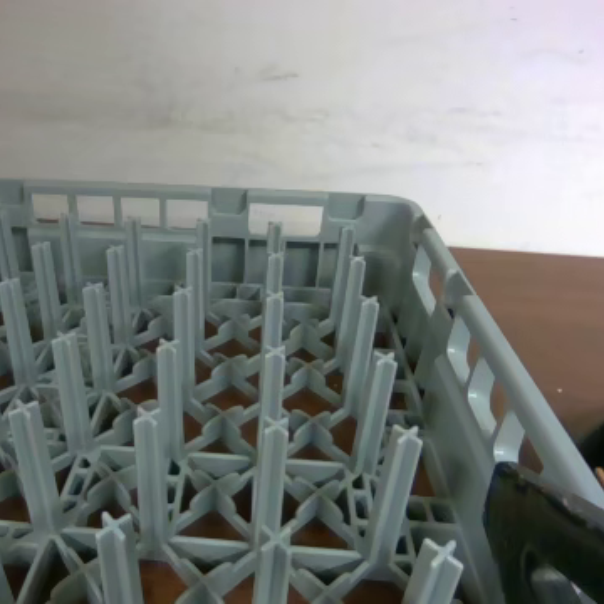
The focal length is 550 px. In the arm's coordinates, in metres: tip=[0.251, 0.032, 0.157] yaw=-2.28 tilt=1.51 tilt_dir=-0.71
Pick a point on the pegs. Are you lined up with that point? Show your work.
Pegs: at (269, 487)
Where the gripper would land, going straight down: below the image
Gap right in the image ~ 0.023 m
Gap up in the image ~ 0.099 m
Image right, in the arm's axes = (cos(yaw), sin(yaw)) = (cos(-2.28), sin(-2.28)) = (-0.651, -0.759)
Image up, in the arm's axes = (-sin(yaw), cos(yaw)) = (0.759, -0.651)
Move = gap right * image right + gap up * image up = 0.023 * (-0.651, -0.759) + 0.099 * (0.759, -0.651) = (0.060, -0.082) m
Target = tip + move = (0.251, 0.032) + (0.060, -0.082) = (0.311, -0.050) m
Distance to move = sqrt(0.060**2 + (-0.082)**2) = 0.102 m
Lined up (within 0.02 m)? 0.102 >= 0.02, so no
